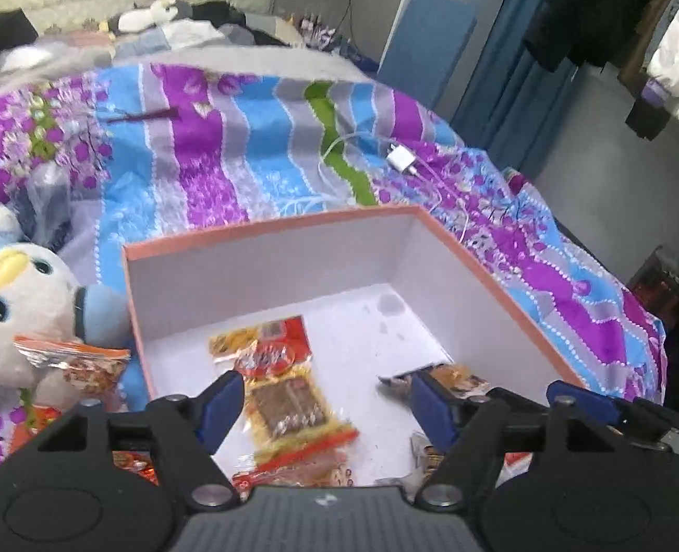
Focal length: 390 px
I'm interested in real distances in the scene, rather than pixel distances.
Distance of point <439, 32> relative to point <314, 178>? 1.274 meters.
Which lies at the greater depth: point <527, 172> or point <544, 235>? Point <527, 172>.
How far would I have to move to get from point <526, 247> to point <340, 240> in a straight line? 0.403 meters.
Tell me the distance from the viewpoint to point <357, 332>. 0.431 meters.
